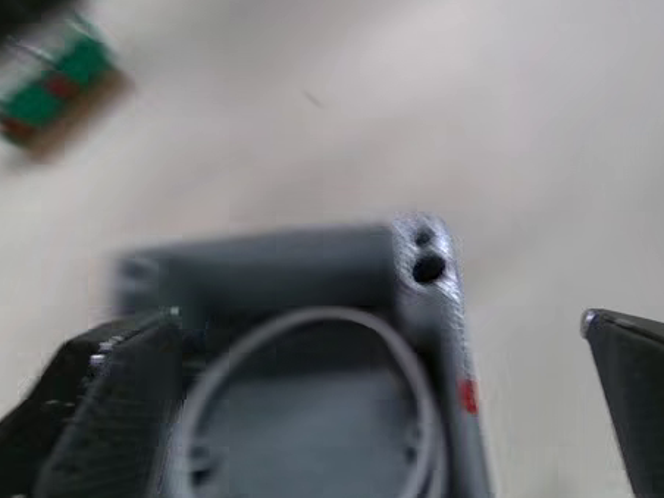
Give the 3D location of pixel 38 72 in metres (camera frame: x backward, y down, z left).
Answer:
(-0.185, -0.057, 0.094)

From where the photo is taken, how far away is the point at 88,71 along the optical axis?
0.195m

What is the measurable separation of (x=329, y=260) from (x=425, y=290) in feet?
0.083

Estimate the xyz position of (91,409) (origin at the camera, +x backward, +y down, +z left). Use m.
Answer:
(-0.064, 0.018, 0.027)

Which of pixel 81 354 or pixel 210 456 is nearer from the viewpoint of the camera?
pixel 81 354

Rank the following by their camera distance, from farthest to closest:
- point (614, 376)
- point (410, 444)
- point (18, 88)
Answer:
point (18, 88) → point (410, 444) → point (614, 376)

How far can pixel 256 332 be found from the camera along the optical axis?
0.476ft

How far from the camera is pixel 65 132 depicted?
198 millimetres

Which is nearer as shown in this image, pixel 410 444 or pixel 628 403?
pixel 628 403

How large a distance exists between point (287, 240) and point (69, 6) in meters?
0.163

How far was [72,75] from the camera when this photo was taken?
7.58 inches

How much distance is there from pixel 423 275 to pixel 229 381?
0.057 m

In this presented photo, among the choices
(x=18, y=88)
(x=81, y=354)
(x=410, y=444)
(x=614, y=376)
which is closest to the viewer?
(x=81, y=354)

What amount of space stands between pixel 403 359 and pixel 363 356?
1.4cm

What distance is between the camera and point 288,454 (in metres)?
0.133

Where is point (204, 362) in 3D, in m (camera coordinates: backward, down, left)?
(-0.144, 0.029, 0.032)

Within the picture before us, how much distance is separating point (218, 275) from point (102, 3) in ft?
0.499

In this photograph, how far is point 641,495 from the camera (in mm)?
84

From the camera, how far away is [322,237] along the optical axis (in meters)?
0.125

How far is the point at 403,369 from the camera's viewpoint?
0.131 meters

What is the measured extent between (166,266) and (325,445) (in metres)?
0.055

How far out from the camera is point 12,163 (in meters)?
0.195

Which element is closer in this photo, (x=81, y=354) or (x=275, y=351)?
(x=81, y=354)
